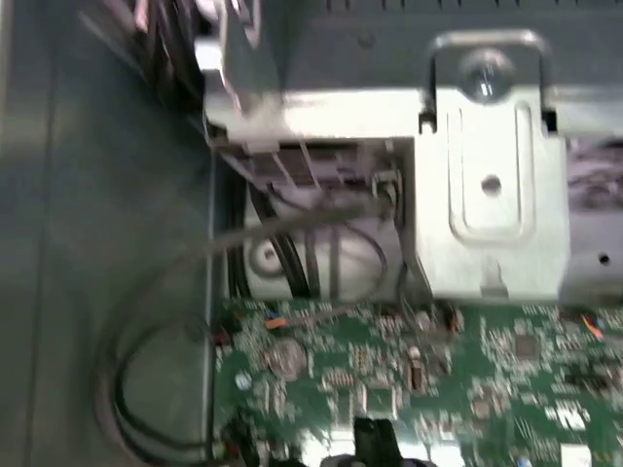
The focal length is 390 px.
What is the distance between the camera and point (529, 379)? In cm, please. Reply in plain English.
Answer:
I'd estimate 20.4 centimetres.
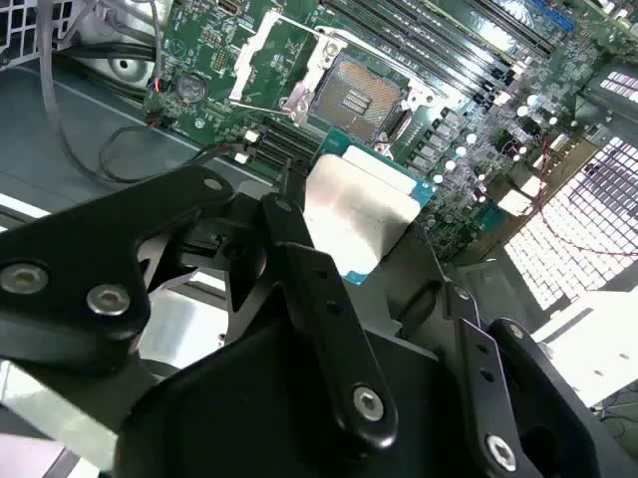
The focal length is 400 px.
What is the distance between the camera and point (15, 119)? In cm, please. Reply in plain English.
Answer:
I'd estimate 23.1 centimetres.
